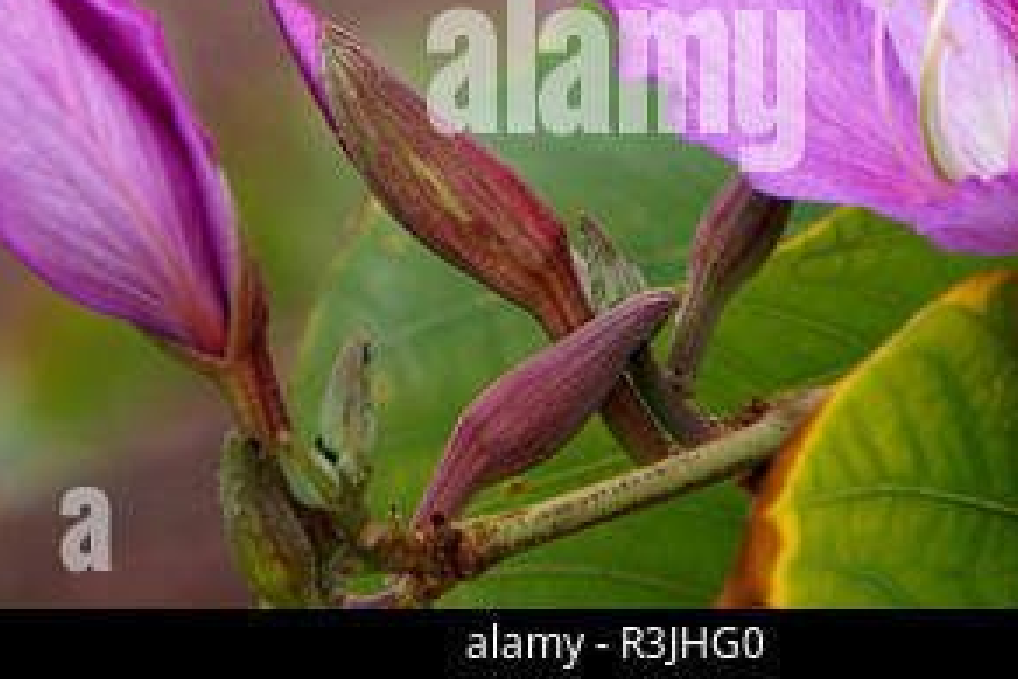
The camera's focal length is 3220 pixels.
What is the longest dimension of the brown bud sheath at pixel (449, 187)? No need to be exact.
Roughly 0.04 meters

